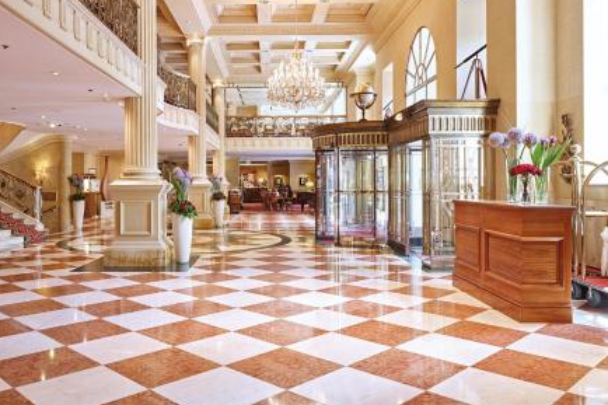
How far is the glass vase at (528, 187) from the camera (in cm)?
459.8
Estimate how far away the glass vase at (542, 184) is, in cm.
466.0
